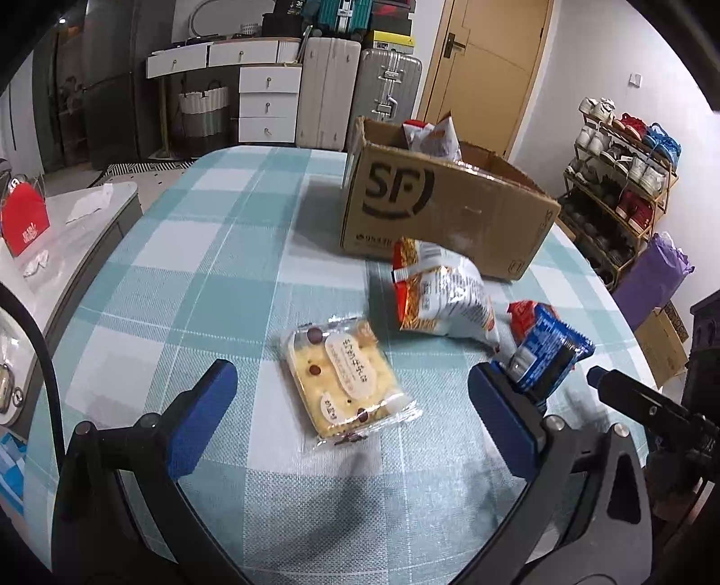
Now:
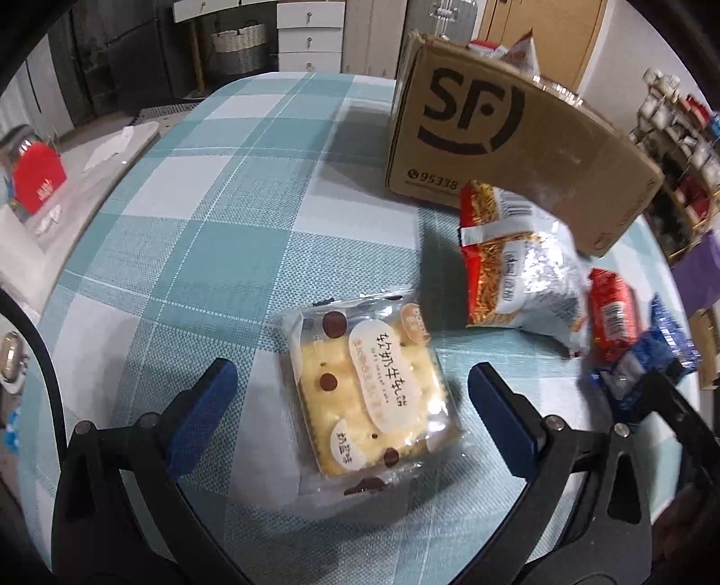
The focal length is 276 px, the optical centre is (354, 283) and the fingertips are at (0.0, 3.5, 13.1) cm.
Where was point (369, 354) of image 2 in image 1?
[339, 352]
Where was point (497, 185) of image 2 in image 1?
[418, 239]
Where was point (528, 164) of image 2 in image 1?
[442, 220]
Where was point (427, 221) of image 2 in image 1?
[372, 270]
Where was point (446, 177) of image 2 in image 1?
[383, 237]
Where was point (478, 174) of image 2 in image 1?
[405, 232]
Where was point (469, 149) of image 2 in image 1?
[398, 216]
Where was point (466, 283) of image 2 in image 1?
[397, 304]
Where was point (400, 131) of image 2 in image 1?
[349, 208]
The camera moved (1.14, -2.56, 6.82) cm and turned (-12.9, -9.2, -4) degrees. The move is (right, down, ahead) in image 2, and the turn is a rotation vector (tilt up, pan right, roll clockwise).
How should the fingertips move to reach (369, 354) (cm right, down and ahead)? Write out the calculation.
Match in image 1: (339, 352)
Lens distortion: small
With the camera's turn undone = (339, 352) rotated by (12.9, 9.2, 4) degrees = (381, 289)
Parallax in y = 289 - 354 = -65 px
Pixels from centre = 289 - 283 = 6 px
Depth = (focal length * move down - pixels from centre * move ahead) / parallax = (276 * (-2.56) - 6 * 6.82) / (-65) = (-706.56 - 40.92) / (-65) = -747.48 / (-65) = 11.5 cm
Right of the camera = (x - centre x) * depth / focal length = (369 - 354) * 11.5 / 276 = 0.6 cm
Down from the camera = (y - centre y) * depth / focal length = (354 - 283) * 11.5 / 276 = 3.0 cm
Offset = (right, down, depth) - fingertips = (0.6, 3.0, 11.5) - (0.0, 3.5, 13.1) = (0.6, -0.5, -1.6) cm
Between the fingers? yes
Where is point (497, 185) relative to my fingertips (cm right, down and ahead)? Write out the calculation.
Match in image 1: (418, 239)
Lens distortion: too large to triangulate
Depth by eye ≈ 15.6 cm
Right of the camera ≈ 9.4 cm
Down from the camera ≈ -6.4 cm
Offset = (right, down, depth) - fingertips = (9.4, -6.4, 15.6) - (0.0, 3.5, 13.1) = (9.4, -9.9, 2.5) cm
Between the fingers? no
